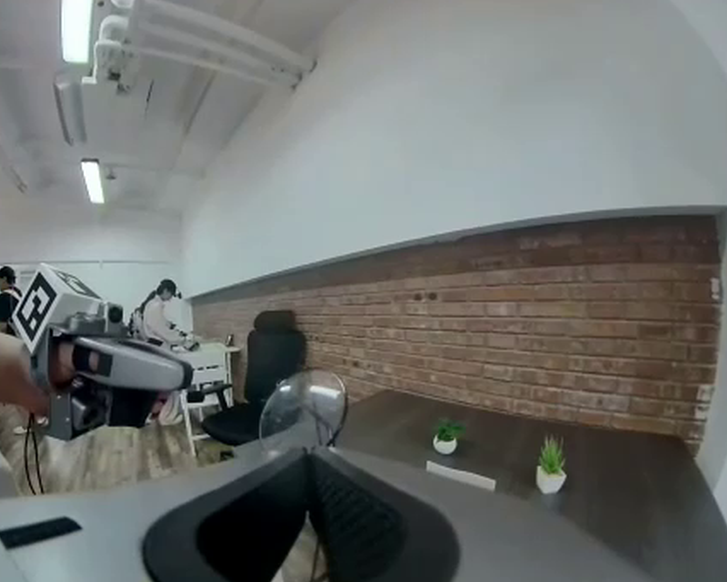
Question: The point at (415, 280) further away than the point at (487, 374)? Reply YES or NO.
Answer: YES

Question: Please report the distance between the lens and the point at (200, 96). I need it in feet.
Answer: From the viewpoint of this photo, the point at (200, 96) is 6.0 feet away.

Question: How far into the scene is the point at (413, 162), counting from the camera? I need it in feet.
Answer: Relative to the camera, the point at (413, 162) sits at a depth of 3.4 feet.

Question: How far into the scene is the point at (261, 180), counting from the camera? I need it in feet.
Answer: From the look of it, the point at (261, 180) is 6.3 feet from the camera.

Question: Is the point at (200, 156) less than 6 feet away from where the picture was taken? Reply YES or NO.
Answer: NO

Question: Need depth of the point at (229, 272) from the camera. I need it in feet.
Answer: The distance from the camera to the point at (229, 272) is 7.8 feet.

